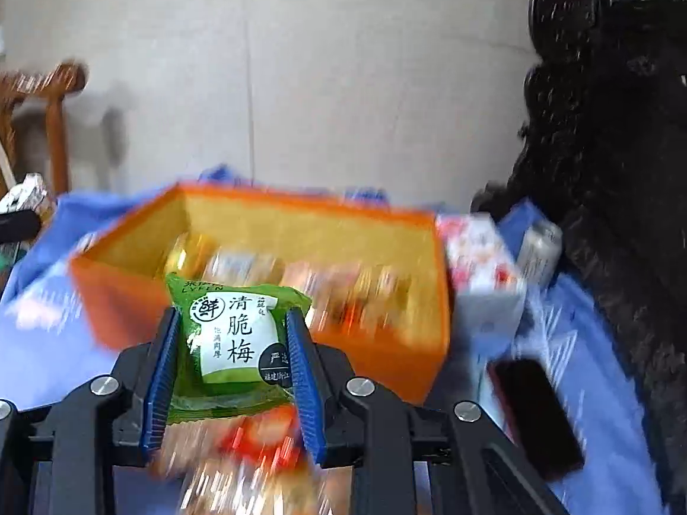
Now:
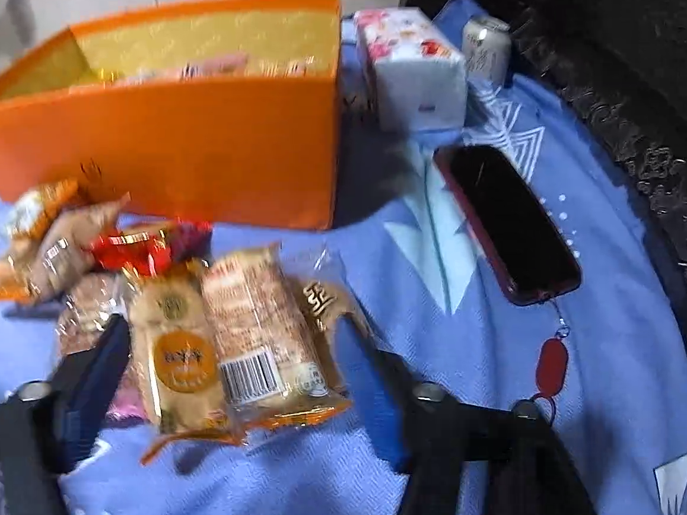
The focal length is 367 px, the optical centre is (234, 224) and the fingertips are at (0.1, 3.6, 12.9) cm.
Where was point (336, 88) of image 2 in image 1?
[442, 358]
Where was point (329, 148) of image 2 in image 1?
[423, 391]
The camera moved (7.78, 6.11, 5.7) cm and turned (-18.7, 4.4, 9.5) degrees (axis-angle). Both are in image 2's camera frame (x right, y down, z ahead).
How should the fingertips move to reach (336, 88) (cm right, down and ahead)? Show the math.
In image 1: (442, 358)
Lens distortion: too large to triangulate
Estimated depth ≈ 16.8 cm
Right of the camera ≈ 5.0 cm
Down from the camera ≈ -6.7 cm
From the fingertips = (right, down, depth) - fingertips = (5.0, -6.7, 16.8) - (0.1, 3.6, 12.9) = (4.9, -10.3, 3.9) cm
Between the fingers? no
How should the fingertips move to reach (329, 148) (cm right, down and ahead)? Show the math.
In image 1: (423, 391)
Lens distortion: too large to triangulate
Estimated depth ≈ 19.5 cm
Right of the camera ≈ 5.3 cm
Down from the camera ≈ -4.2 cm
From the fingertips = (right, down, depth) - fingertips = (5.3, -4.2, 19.5) - (0.1, 3.6, 12.9) = (5.2, -7.8, 6.6) cm
Between the fingers? no
